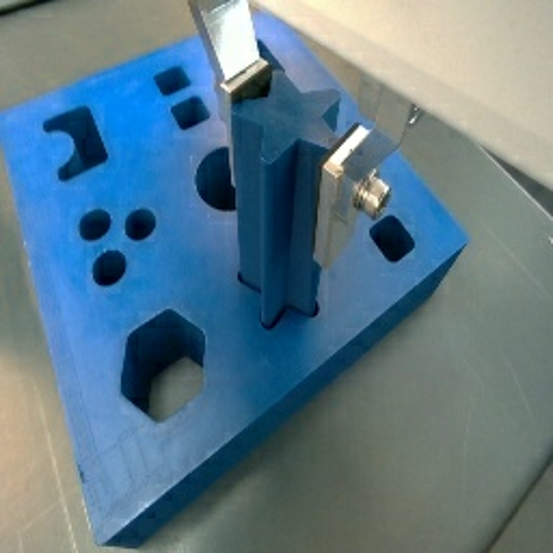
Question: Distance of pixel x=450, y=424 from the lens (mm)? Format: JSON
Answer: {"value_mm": 211}

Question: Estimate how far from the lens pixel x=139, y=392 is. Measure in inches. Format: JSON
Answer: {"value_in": 7.5}

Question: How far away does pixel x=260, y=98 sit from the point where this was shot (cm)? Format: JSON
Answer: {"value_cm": 13.1}

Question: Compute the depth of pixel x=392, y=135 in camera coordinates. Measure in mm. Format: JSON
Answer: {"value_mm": 96}

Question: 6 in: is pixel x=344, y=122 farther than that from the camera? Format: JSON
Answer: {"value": true}

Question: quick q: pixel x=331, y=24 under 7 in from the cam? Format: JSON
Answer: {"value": true}

